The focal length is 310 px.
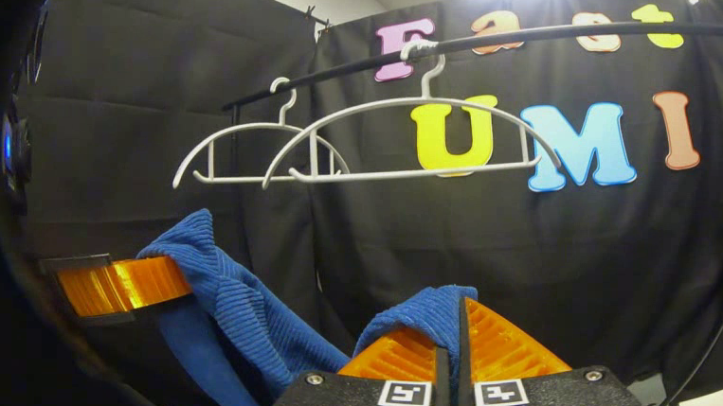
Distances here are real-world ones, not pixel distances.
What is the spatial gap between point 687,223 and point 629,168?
0.321 meters

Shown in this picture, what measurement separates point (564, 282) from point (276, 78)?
4.527 ft

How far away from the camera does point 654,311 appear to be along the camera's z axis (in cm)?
60.6

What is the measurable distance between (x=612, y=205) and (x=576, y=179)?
6.12 inches

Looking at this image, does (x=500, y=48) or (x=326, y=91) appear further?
(x=326, y=91)

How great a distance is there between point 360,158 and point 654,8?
1.470 m

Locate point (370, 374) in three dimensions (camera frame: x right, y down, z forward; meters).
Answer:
(-0.002, 0.066, 0.088)

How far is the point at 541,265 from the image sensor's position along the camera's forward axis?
2.604ft

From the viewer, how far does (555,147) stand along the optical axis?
0.782 m

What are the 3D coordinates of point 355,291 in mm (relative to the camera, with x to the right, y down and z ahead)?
(-38, 374, 1109)

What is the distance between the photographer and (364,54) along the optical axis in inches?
46.28

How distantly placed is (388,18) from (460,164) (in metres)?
0.842

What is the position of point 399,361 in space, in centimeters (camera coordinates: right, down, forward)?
(0.8, 6.5, 9.5)

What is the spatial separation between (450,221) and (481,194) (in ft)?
0.468

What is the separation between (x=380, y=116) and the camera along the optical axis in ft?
3.737

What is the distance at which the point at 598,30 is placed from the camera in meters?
0.209

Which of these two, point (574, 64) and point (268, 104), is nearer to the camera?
point (574, 64)

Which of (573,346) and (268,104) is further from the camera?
(268,104)

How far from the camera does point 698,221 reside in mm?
521

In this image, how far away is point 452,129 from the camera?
3.255 feet

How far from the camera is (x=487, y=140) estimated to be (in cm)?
91.9
